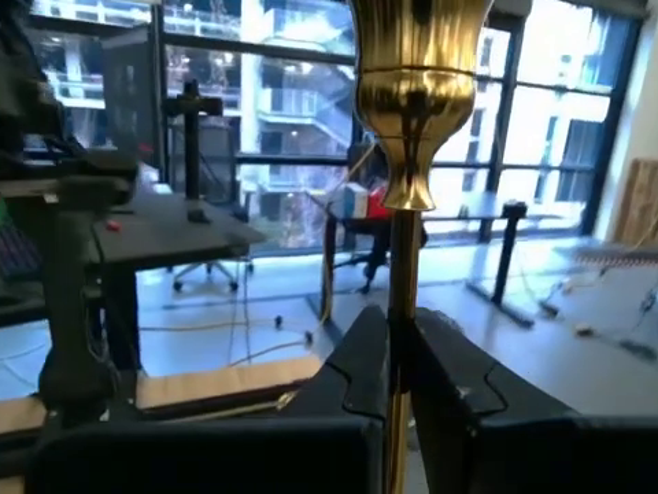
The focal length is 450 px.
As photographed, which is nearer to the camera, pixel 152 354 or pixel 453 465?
pixel 453 465

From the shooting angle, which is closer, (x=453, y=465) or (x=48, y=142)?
(x=453, y=465)

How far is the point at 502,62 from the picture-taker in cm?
426.7

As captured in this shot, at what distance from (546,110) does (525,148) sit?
46.1 centimetres

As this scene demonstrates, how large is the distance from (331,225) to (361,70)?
8.572ft

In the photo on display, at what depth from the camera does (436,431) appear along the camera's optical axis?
0.073 meters

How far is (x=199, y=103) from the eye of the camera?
1.397 meters

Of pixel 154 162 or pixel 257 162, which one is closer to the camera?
pixel 154 162

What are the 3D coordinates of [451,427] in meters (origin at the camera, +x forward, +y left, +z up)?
(0.066, -0.019, -0.027)

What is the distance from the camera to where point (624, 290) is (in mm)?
3762

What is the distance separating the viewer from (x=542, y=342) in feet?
9.306

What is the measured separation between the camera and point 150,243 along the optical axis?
115.8 cm

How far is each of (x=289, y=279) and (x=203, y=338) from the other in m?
1.066

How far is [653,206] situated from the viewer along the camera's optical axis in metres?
4.920

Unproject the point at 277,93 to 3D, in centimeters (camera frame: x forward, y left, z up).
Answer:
(377.5, 42.8, 129.2)

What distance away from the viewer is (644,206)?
16.115 ft

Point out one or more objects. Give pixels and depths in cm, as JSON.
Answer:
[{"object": "cup", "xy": [414, 56], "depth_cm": 8.6}]

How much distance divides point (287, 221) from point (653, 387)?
2.918m
